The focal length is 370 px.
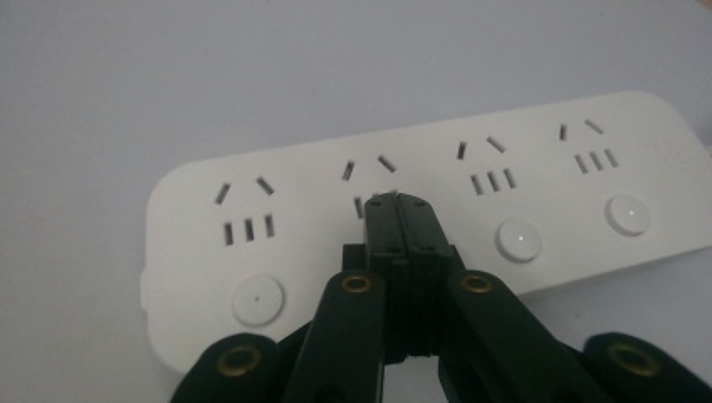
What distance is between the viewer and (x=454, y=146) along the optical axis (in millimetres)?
132

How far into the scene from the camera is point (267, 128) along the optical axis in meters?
0.167

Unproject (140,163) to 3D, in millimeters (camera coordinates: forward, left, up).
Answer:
(155, 92, 16)

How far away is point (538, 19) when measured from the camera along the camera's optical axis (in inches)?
8.25

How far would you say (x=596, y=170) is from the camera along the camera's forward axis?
132mm

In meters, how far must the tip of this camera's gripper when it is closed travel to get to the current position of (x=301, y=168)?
0.035

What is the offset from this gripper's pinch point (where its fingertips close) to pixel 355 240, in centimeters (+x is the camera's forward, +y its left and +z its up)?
(0.3, 0.9, -0.6)

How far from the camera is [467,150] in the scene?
132 mm

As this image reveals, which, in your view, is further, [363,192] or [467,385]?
[363,192]

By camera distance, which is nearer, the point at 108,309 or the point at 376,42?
the point at 108,309

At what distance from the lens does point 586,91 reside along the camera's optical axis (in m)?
0.190

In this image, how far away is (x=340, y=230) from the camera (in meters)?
0.116

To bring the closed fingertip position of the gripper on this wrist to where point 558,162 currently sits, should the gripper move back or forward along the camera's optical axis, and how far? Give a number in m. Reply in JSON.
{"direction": "forward", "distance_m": 0.020}

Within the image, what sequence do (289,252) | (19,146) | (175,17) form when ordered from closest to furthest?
1. (289,252)
2. (19,146)
3. (175,17)

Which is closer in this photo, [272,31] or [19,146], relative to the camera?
[19,146]

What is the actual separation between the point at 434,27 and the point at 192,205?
0.527 ft

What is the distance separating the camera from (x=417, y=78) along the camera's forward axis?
18.5cm

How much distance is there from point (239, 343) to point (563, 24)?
240 millimetres

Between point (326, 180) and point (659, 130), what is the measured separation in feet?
0.430

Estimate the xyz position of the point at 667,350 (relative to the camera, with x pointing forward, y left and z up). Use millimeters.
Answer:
(139, -120, -57)

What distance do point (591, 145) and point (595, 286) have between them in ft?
0.188

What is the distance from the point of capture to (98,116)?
0.163 m

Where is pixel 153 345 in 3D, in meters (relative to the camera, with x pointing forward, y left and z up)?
(0.099, 0.055, -0.039)

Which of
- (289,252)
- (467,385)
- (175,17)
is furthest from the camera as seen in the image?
(175,17)

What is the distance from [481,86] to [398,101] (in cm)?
4.5

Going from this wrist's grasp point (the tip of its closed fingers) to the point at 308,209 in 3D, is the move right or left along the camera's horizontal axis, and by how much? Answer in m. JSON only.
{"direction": "left", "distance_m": 0.024}

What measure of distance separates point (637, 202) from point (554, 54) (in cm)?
10.9
